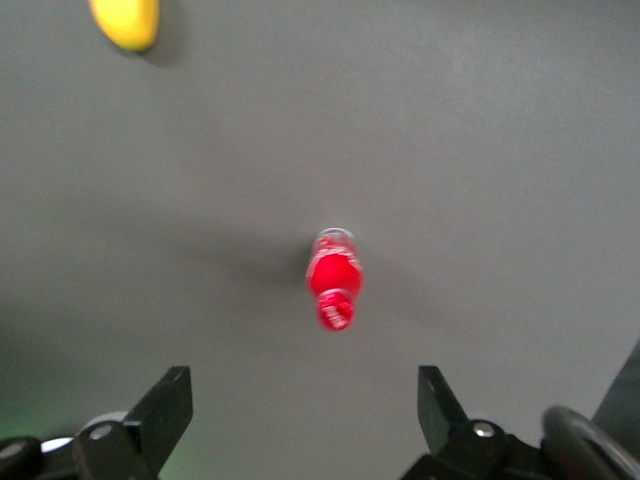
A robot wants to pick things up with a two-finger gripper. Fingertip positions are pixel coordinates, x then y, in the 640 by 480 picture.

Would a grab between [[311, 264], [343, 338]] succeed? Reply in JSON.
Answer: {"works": true}

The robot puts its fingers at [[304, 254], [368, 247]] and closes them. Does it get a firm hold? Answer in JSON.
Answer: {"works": false, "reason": "misses"}

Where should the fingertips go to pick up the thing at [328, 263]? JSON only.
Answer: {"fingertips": [[303, 293], [365, 288]]}

